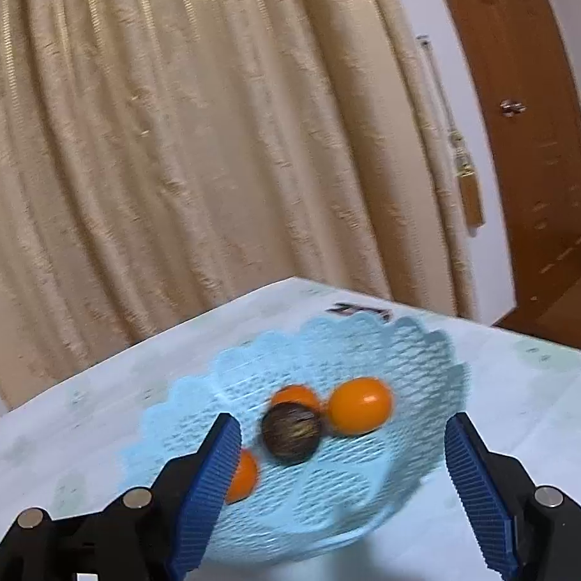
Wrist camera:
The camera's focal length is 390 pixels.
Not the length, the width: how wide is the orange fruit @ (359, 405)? 42 millimeters
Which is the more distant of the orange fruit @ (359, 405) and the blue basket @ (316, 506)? the orange fruit
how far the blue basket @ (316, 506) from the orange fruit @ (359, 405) 68 millimeters
